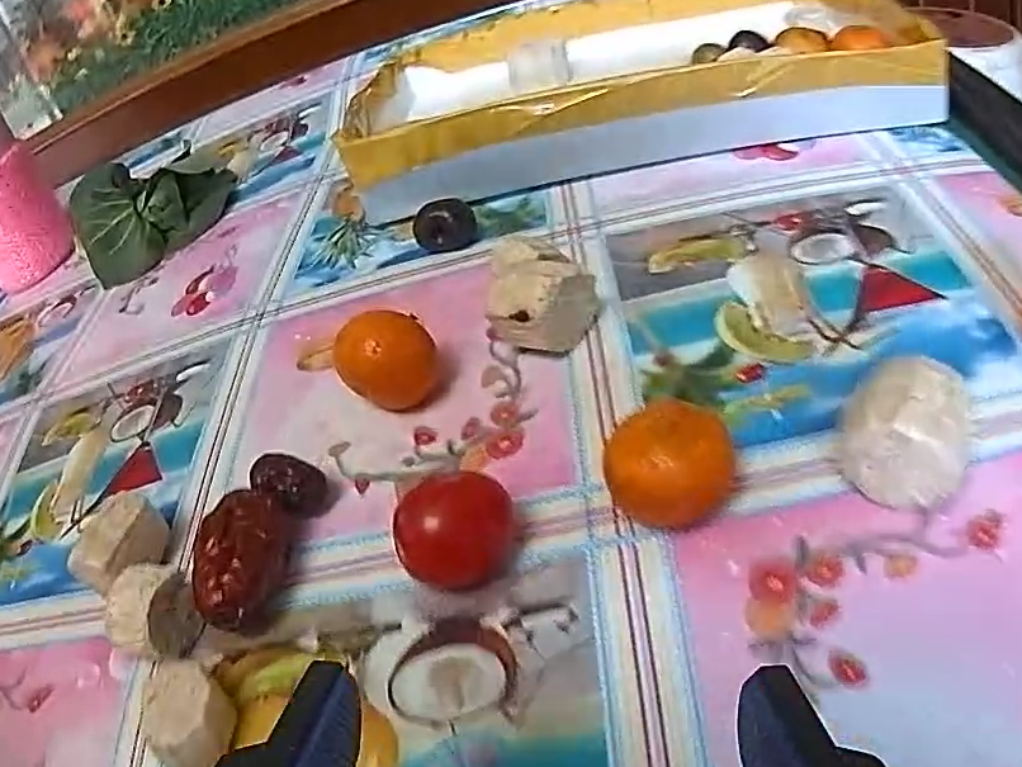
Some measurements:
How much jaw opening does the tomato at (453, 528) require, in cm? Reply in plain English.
The tomato at (453, 528) has a width of 3.4 centimeters.
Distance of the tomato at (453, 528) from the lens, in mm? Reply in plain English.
From the viewpoint of this photo, the tomato at (453, 528) is 191 millimeters away.
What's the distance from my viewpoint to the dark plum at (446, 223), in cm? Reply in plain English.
From the viewpoint of this photo, the dark plum at (446, 223) is 31.6 centimeters away.
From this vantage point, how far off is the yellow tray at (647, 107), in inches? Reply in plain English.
The distance between the lens and the yellow tray at (647, 107) is 12.2 inches.
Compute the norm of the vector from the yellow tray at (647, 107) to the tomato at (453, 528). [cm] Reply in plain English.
The estimated distance from the tomato at (453, 528) to the yellow tray at (647, 107) is 22.0 centimeters.
